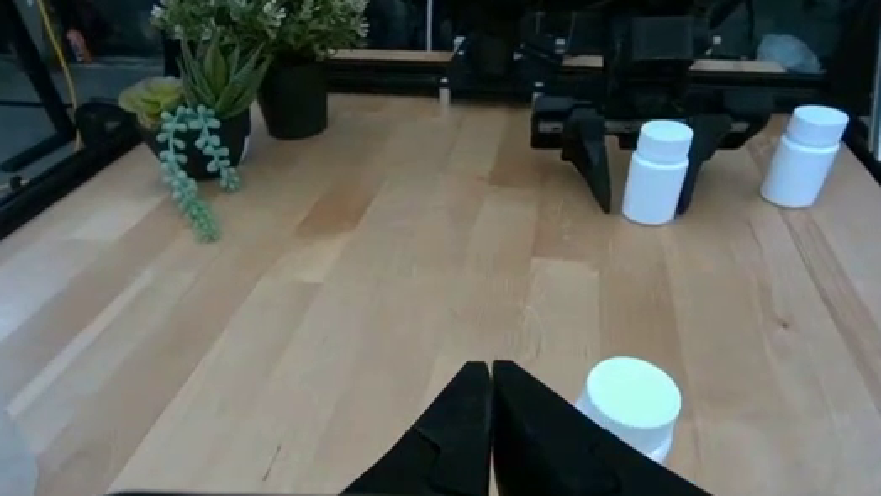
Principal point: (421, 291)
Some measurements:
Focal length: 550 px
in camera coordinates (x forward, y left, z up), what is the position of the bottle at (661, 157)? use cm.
(39.4, -17.4, 9.8)
